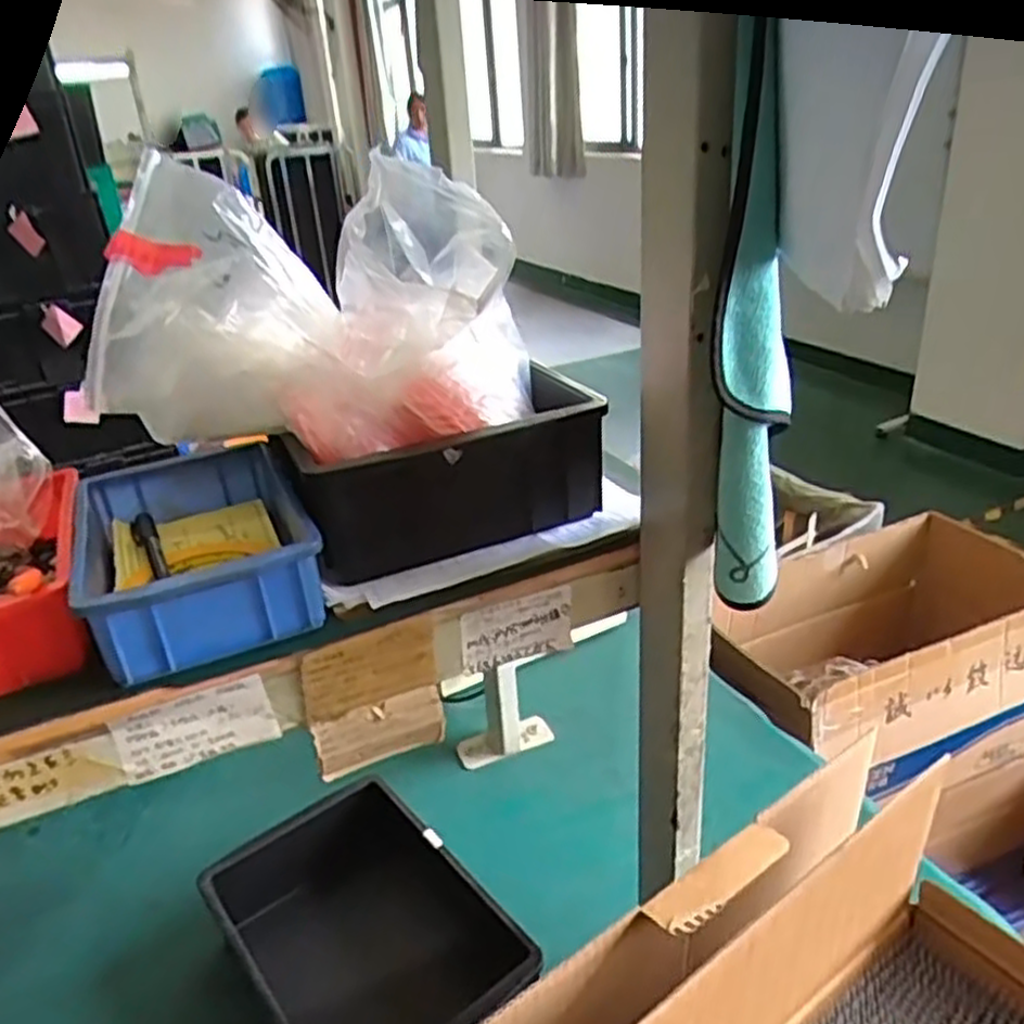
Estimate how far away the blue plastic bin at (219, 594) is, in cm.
51.9
